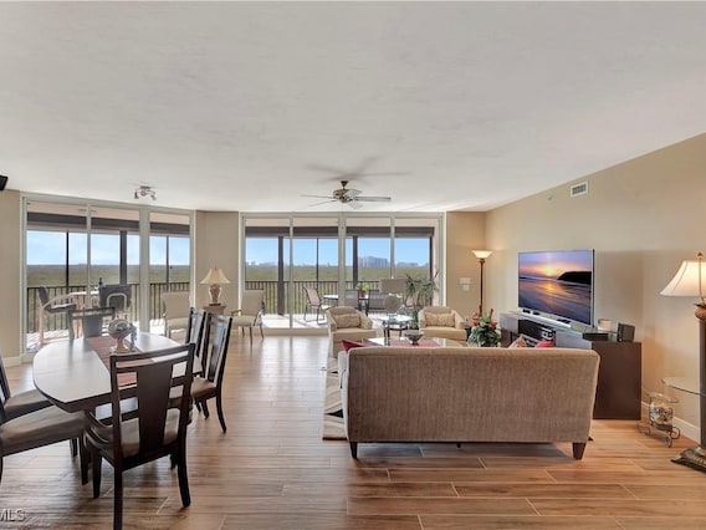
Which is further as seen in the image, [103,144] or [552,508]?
[103,144]

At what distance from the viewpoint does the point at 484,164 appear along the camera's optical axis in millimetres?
3868

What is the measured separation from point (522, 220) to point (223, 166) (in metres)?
4.59

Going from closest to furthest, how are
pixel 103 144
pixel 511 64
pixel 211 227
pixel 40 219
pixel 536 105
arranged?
pixel 511 64 → pixel 536 105 → pixel 103 144 → pixel 40 219 → pixel 211 227

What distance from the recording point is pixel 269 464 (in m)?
2.62

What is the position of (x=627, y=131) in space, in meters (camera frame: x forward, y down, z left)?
(2.94, -1.04, -2.12)

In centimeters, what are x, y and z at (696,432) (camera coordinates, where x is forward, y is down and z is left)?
(312, 137, -280)

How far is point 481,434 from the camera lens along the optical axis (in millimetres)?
2747

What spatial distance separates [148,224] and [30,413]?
469cm

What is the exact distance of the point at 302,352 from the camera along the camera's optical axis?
580 cm

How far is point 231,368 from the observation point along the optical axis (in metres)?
4.90

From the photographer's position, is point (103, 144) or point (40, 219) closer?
point (103, 144)

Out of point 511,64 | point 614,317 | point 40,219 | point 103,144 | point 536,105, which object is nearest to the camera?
point 511,64

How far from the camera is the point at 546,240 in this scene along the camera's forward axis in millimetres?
5221

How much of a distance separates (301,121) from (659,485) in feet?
11.4

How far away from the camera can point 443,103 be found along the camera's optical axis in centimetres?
238

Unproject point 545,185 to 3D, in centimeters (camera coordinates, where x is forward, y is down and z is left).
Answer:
(491, -104, -251)

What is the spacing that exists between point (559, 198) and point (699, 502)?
350 cm

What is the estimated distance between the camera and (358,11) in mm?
1519

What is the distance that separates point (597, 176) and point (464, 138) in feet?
7.05

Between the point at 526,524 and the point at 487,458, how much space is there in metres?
0.67

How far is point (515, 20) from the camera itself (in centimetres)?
159
